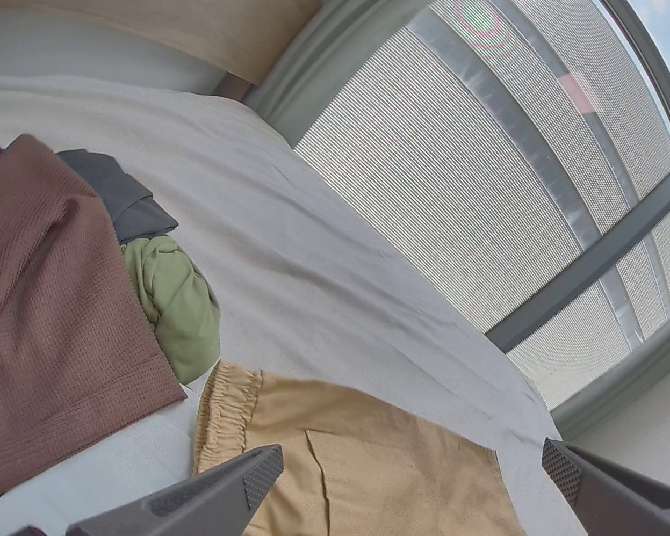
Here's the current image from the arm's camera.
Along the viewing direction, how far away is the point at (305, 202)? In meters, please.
0.705 meters.
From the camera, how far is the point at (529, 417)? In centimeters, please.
70.9 centimeters.
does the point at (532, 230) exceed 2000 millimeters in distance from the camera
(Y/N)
N.
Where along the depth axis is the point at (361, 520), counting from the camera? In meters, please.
0.140 meters.
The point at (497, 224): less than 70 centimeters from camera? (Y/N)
N.
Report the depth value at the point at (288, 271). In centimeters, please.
42.3 centimeters.
